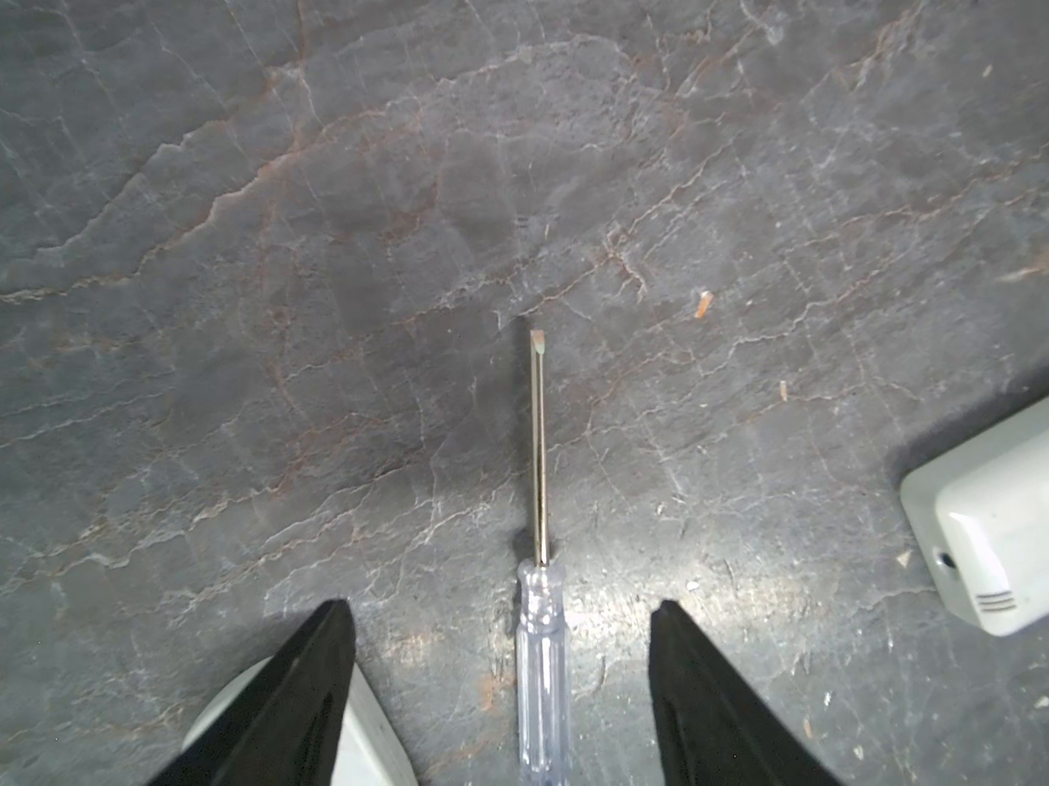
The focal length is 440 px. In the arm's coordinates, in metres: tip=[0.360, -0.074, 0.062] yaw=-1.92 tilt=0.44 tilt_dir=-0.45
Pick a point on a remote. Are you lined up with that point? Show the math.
Remote: at (1019, 502)
Going straight down, the gripper lands at: (483, 535)
Gap right in the image: about 0.170 m
Gap up in the image: about 0.013 m
Image right, in the arm's axes = (cos(yaw), sin(yaw)) = (cos(-1.92), sin(-1.92)) = (-0.342, -0.940)
Image up, in the arm's axes = (-sin(yaw), cos(yaw)) = (0.940, -0.342)
Move = gap right * image right + gap up * image up = 0.170 * (-0.342, -0.940) + 0.013 * (0.940, -0.342) = (-0.046, -0.164) m
Goal = tip + move = (0.360, -0.074) + (-0.046, -0.164) = (0.314, -0.238) m
Length of the move = sqrt((-0.046)^2 + (-0.164)^2) = 0.170 m
Lined up (within 0.02 m)? 0.170 >= 0.02, so no
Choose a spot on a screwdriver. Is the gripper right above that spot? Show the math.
Screwdriver: at (539, 597)
Going straight down, the gripper lands at: (483, 535)
Gap right in the image: about 0.018 m
Gap up in the image: about -0.015 m
Image right, in the arm's axes = (cos(yaw), sin(yaw)) = (cos(-1.92), sin(-1.92)) = (-0.342, -0.940)
Image up, in the arm's axes = (-sin(yaw), cos(yaw)) = (0.940, -0.342)
Move = gap right * image right + gap up * image up = 0.018 * (-0.342, -0.940) + (-0.015) * (0.940, -0.342) = (-0.020, -0.012) m
Goal = tip + move = (0.360, -0.074) + (-0.020, -0.012) = (0.340, -0.086) m
Length of the move = sqrt((-0.020)^2 + (-0.012)^2) = 0.023 m
Lined up (within 0.02 m)? 0.023 >= 0.02, so no
